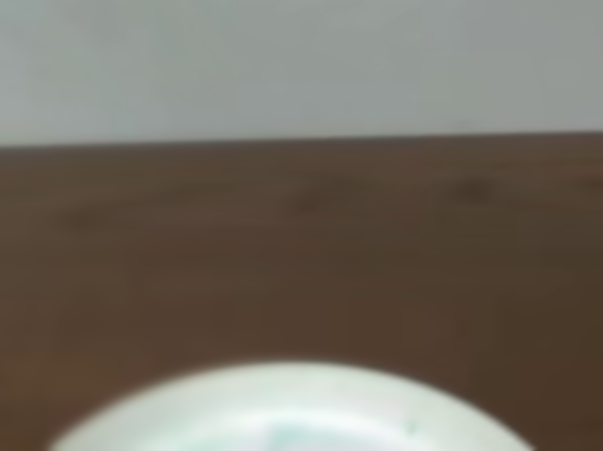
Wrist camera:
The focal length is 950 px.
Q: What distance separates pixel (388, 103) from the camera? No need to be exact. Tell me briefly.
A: 61 cm or so.
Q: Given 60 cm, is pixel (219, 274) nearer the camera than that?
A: yes
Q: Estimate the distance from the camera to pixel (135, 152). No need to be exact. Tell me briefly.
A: 61 cm from the camera.
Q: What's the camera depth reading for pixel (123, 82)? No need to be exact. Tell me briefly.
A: About 61 cm from the camera.
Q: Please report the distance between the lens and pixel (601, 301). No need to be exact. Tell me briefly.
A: Roughly 45 cm.
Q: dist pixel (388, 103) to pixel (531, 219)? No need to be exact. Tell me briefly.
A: Roughly 14 cm in a straight line.
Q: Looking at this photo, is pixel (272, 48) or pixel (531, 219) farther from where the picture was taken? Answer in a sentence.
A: Pixel (272, 48), it's more distant.
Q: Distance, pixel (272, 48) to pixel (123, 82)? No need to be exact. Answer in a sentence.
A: I get 10 cm.
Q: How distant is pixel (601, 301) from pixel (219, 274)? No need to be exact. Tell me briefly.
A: Somewhere around 18 cm.
